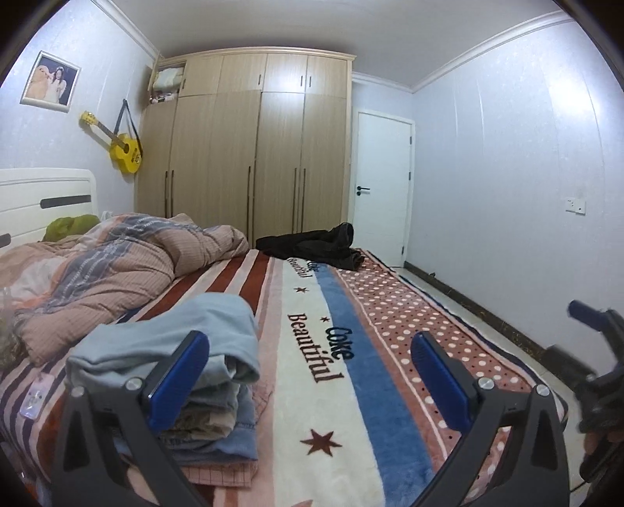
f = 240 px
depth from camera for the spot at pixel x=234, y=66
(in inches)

66.9 in.

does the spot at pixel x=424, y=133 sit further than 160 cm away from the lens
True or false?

True.

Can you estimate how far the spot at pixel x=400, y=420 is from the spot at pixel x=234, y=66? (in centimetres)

276.7 cm.

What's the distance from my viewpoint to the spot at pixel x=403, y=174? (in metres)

2.829 m.

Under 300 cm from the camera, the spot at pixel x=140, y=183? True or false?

True.

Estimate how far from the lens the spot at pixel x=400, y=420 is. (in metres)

0.304 m.

